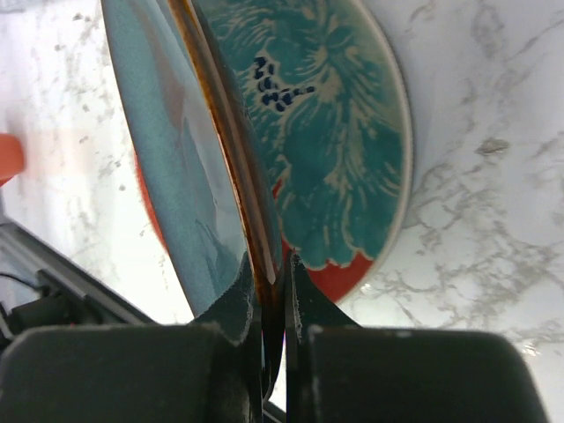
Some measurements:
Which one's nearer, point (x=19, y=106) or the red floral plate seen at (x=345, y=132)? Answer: The red floral plate seen at (x=345, y=132), by the look of it.
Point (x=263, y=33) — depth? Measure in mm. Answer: Approximately 196 mm.
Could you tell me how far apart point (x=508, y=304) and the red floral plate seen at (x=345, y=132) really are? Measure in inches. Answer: It's about 5 in.
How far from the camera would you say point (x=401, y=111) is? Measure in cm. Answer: It's 15 cm away.
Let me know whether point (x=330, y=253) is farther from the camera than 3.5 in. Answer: Yes.
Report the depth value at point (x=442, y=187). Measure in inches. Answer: Approximately 7 in.
